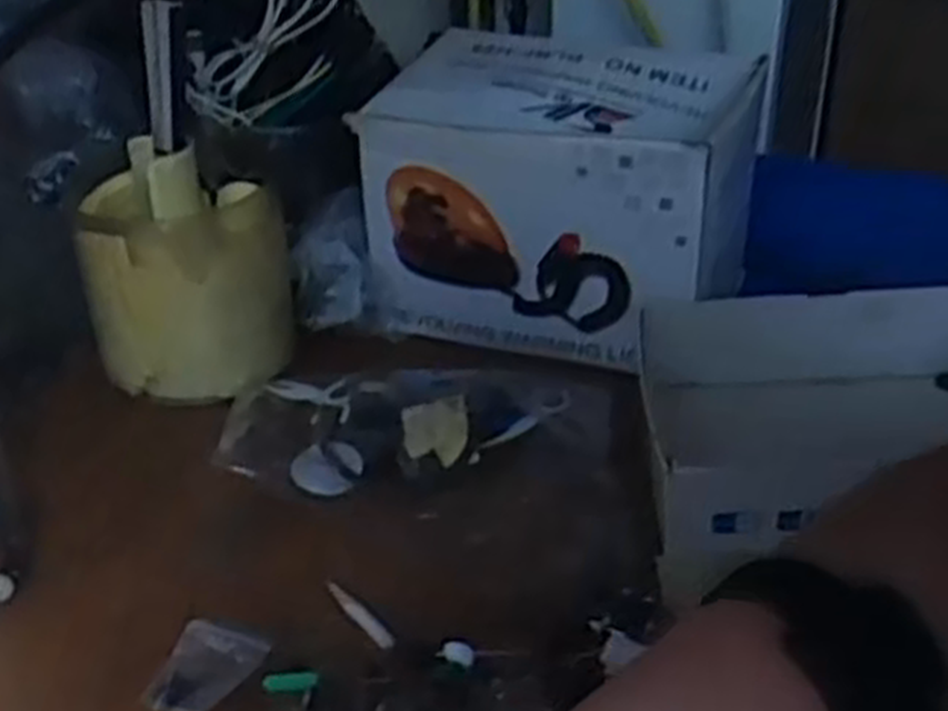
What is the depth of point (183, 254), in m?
0.628
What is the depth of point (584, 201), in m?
0.618
